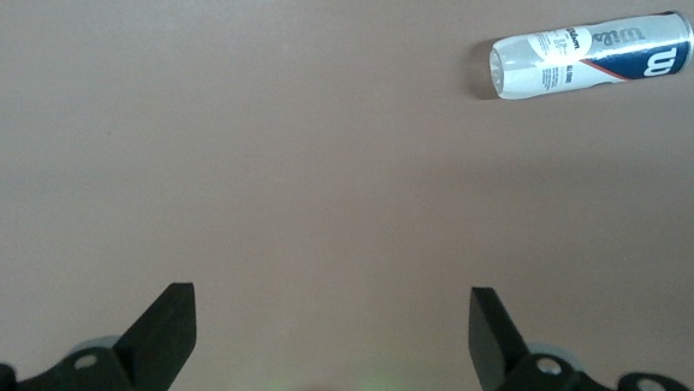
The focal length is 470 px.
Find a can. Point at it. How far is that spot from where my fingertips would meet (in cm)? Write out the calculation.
Where the fingertips would meet: at (332, 313), depth ≈ 16.4 cm
Can: at (638, 47), depth ≈ 51.9 cm
Forward = object depth - fingertip depth = 51.9 - 16.4 = 35.5 cm
Right of the fingertips ≈ 32.0 cm
Down from the fingertips ≈ -16.3 cm
Straight-line distance = sqrt(forward^2 + right^2 + down^2) = sqrt(35.5^2 + 32.0^2 + (-16.3)^2) = 50.5 cm
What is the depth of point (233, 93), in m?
0.608
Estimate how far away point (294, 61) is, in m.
0.599
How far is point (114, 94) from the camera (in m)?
0.611
